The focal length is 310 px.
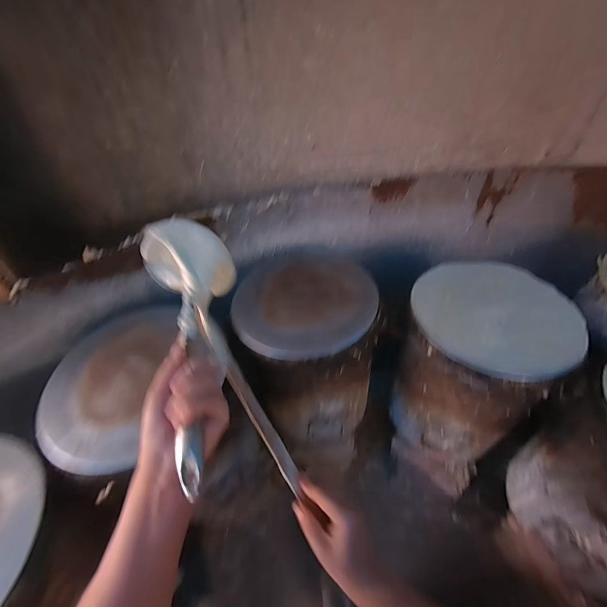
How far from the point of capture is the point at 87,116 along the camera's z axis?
0.930 m

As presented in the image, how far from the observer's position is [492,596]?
3.425 ft

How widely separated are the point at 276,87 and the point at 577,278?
4.055 feet

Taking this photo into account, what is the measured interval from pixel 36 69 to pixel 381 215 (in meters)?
1.039

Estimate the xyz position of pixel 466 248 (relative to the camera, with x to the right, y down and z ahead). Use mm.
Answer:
(601, -203, 1152)

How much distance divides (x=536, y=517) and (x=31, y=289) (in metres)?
1.347

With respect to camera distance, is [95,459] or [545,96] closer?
[95,459]

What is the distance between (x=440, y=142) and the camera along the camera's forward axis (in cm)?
95.7

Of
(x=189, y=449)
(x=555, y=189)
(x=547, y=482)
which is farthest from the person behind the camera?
(x=555, y=189)

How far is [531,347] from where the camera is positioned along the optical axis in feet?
2.217

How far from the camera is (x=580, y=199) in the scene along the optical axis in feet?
3.381

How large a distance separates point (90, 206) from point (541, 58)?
142.2cm

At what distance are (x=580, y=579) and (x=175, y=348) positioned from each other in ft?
3.587

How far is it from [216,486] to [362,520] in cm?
74.1

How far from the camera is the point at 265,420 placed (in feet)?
1.439

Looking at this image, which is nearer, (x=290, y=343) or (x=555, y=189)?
(x=290, y=343)

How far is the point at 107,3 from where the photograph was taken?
30.22 inches

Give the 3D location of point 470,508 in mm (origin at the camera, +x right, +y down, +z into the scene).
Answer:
(665, 818, 1242)

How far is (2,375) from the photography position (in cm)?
75.7

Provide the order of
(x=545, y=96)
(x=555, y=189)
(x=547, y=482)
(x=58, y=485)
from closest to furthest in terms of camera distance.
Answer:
(x=58, y=485) < (x=547, y=482) < (x=545, y=96) < (x=555, y=189)

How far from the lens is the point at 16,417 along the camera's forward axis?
819mm

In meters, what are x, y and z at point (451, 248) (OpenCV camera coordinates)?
(0.546, -0.202, 1.152)

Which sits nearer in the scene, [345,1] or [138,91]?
[345,1]
